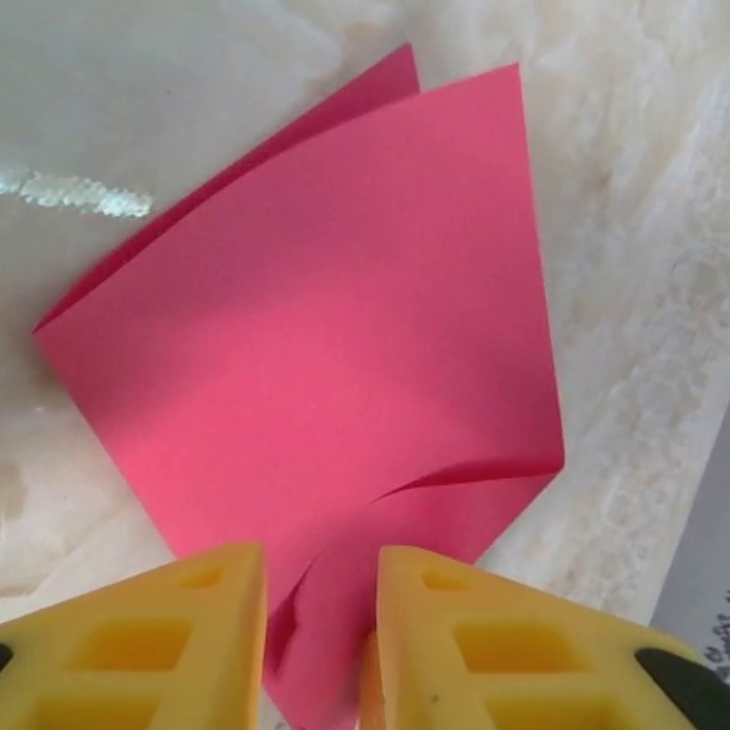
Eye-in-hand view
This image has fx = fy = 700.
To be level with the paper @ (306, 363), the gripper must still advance 50 mm.
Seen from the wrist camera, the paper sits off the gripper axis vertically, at 5 mm up.
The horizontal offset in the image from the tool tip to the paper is 3 mm to the left.
